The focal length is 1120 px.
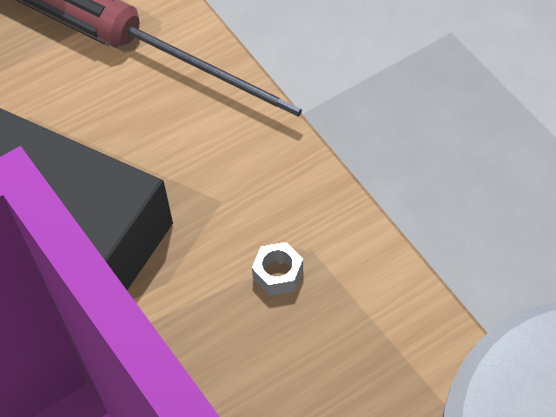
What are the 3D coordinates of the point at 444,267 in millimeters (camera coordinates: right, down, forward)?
(193, 68, 1298)

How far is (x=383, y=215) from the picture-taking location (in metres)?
0.418

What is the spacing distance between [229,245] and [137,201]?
43 millimetres

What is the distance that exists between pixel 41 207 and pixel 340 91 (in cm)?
117.9

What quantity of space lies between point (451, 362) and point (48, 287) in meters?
0.145

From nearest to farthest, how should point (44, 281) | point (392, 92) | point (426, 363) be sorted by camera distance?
point (44, 281), point (426, 363), point (392, 92)

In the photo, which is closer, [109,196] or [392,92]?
[109,196]

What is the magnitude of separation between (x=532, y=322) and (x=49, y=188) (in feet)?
0.408

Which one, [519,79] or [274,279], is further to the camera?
[519,79]

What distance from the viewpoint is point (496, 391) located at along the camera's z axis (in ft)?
0.856

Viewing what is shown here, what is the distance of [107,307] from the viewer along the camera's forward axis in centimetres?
26.6

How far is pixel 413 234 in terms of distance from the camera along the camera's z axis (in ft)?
4.342

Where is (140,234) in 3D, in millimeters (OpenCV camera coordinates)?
(-48, 9, 394)

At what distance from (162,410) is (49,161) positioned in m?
0.170

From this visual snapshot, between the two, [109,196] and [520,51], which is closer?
[109,196]

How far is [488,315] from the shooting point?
1262mm

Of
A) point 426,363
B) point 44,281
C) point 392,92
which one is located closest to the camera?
point 44,281

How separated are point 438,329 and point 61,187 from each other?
0.463 ft

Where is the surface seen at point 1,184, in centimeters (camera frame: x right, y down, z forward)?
(-7.1, -0.6, 28.6)

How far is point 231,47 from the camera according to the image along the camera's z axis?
1.524 feet

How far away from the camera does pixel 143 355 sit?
0.848 ft

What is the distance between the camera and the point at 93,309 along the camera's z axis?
0.871ft

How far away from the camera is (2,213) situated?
0.948ft
